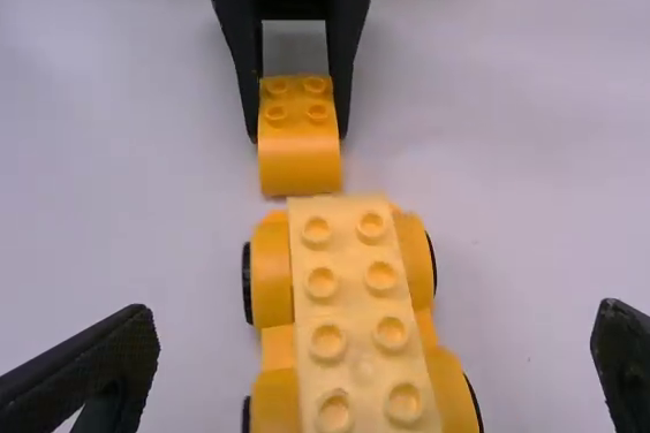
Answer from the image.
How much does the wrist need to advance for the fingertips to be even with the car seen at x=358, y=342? The car seen at x=358, y=342 is 1.1 cm ahead.
